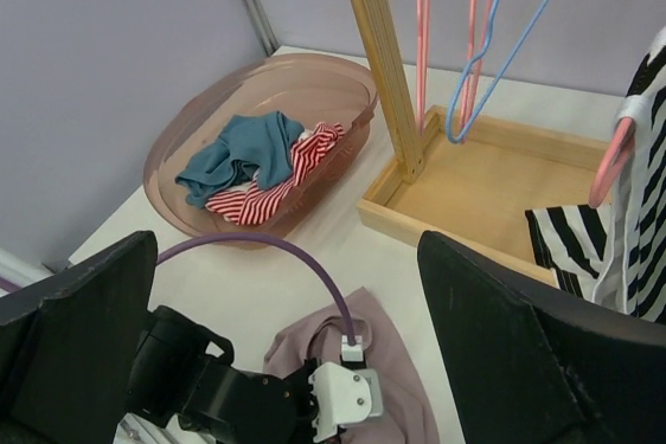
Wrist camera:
closest to fingertips between the black-and-white striped garment at pixel column 627, row 284 and the mauve garment at pixel column 403, row 435: The black-and-white striped garment.
